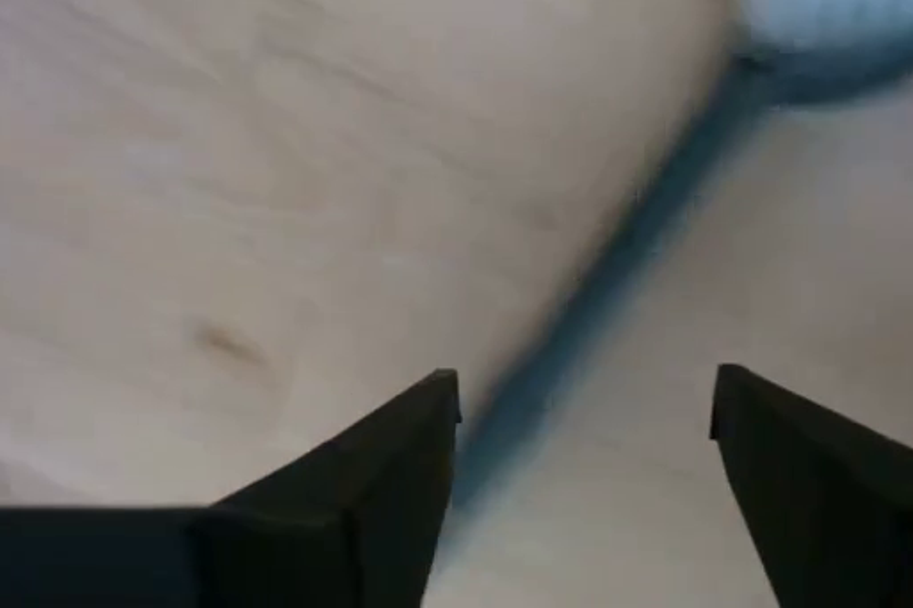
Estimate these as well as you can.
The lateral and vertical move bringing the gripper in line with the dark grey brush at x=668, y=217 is 0.025 meters right and 0.022 meters up.
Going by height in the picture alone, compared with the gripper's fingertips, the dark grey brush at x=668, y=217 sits higher.
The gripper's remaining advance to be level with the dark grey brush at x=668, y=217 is 0.046 meters.
